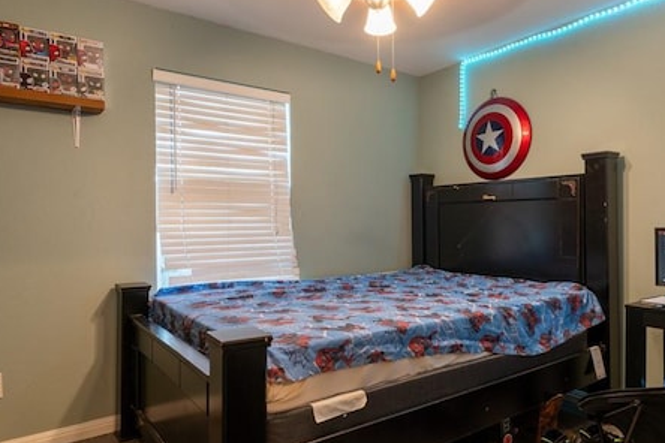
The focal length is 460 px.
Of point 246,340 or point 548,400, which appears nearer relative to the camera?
point 246,340

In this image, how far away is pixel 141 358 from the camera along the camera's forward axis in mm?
2428

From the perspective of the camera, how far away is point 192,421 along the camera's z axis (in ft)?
5.61

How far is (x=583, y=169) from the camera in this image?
286 centimetres

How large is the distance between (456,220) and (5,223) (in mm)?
2781

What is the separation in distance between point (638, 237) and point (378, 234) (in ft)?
6.04

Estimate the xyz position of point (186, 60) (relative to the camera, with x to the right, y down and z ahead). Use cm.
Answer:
(-88, -99, 291)

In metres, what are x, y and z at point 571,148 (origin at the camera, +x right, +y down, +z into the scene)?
(1.59, -0.48, 2.93)

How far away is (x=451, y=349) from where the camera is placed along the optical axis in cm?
191

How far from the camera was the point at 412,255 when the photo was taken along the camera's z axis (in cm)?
393

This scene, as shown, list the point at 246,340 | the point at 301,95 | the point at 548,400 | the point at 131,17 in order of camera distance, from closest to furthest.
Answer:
1. the point at 246,340
2. the point at 548,400
3. the point at 131,17
4. the point at 301,95

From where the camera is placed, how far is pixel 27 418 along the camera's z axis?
2.47 m

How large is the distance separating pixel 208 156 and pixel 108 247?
2.57 ft

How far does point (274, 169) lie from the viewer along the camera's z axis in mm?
3234

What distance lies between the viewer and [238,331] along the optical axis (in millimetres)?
1502

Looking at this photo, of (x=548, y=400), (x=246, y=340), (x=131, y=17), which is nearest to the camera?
(x=246, y=340)

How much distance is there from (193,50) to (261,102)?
1.70ft

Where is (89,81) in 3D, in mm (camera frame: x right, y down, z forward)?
(-1267, -737, 2546)

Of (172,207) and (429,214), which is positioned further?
(429,214)

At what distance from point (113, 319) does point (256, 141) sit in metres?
1.38

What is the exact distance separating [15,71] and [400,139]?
8.56 feet

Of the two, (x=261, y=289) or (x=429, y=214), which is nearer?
(x=261, y=289)

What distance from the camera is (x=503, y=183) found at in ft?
10.4
